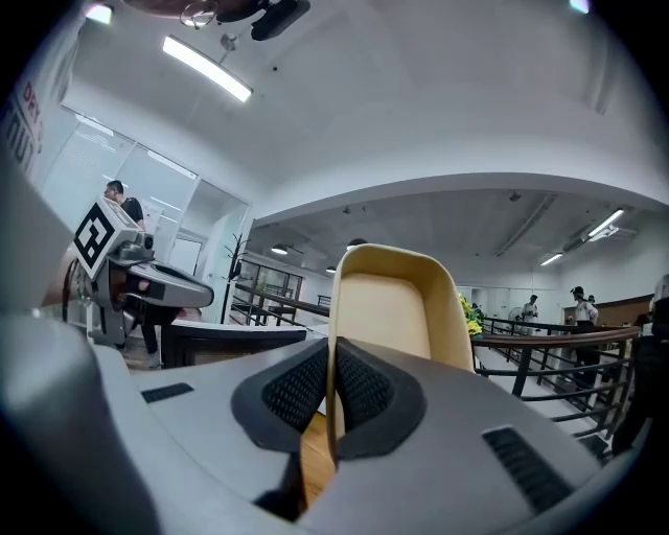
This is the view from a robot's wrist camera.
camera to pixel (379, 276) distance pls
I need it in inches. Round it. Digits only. 6
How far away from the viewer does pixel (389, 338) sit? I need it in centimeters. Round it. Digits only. 14
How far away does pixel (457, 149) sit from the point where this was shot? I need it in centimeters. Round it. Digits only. 97
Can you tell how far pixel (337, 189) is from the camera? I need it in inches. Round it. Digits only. 65
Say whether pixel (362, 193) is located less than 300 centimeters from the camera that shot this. Yes
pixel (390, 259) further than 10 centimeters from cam Yes
